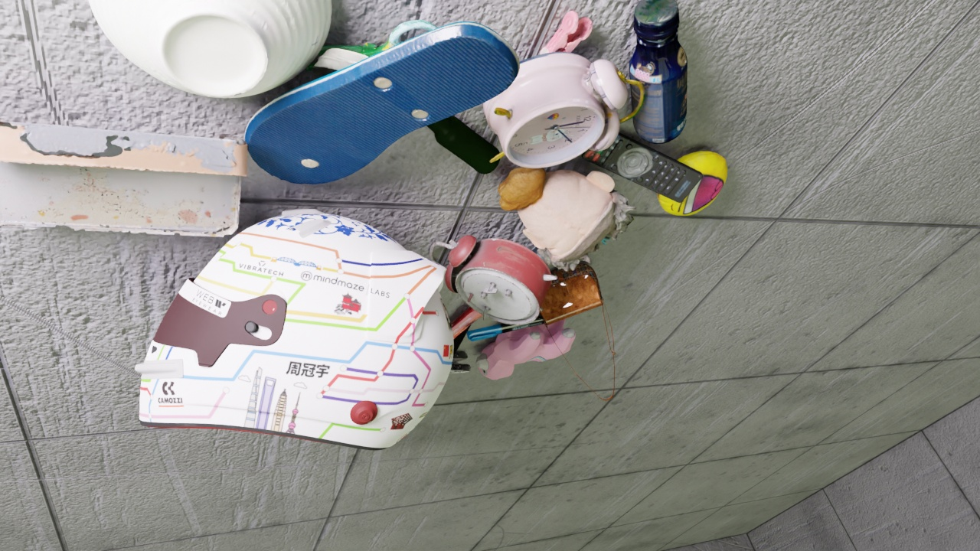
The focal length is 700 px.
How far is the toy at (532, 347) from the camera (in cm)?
107.7
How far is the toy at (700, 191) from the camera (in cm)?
87.3
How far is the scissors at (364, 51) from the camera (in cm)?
61.2
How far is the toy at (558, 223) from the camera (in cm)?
81.2
